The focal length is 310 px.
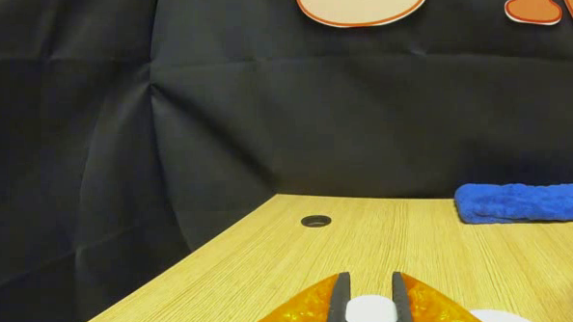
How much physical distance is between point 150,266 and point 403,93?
2.319 feet

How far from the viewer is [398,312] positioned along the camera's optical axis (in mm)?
100

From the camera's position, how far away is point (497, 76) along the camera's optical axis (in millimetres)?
446

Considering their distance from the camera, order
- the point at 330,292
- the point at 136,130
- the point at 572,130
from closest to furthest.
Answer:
the point at 330,292 < the point at 572,130 < the point at 136,130

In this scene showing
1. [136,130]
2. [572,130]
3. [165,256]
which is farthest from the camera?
[165,256]

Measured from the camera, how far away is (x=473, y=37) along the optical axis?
437mm

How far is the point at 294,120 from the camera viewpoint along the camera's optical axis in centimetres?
63.4

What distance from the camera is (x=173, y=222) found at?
73.6 centimetres

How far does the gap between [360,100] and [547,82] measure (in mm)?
375

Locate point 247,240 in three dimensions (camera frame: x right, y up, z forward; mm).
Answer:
(-71, -151, 507)

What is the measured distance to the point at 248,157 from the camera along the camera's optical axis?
2.287 ft

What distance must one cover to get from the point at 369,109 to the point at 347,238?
28.0 centimetres

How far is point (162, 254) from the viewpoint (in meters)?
0.69

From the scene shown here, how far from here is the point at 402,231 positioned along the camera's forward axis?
486mm

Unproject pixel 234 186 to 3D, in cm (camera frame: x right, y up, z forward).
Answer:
(-12.3, -6.7, 71.7)

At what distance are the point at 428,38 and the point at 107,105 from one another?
2.101 feet

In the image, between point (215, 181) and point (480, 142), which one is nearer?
point (480, 142)

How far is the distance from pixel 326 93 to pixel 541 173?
492 millimetres

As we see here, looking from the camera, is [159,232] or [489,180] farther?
[159,232]

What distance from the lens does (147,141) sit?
25.87 inches

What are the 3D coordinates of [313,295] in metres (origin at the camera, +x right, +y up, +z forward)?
(0.008, -0.066, 0.122)

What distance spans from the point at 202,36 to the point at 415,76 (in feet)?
1.52

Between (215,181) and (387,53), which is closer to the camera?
(387,53)
